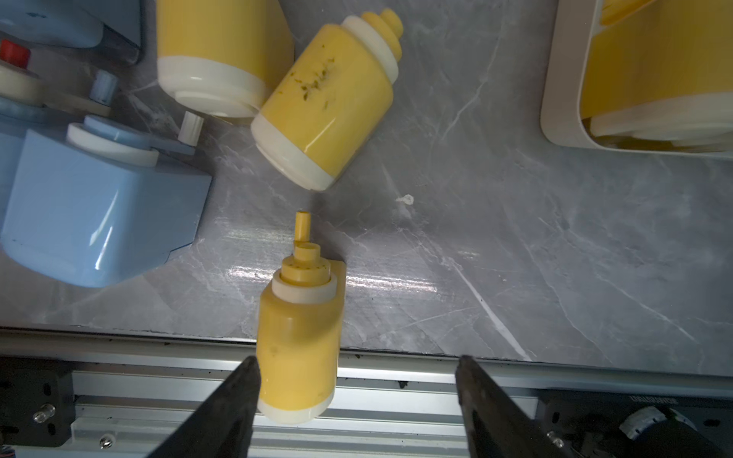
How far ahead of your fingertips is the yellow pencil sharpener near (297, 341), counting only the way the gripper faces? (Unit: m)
0.026 m
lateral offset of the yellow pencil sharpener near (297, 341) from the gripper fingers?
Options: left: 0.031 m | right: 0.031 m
left: 0.031 m
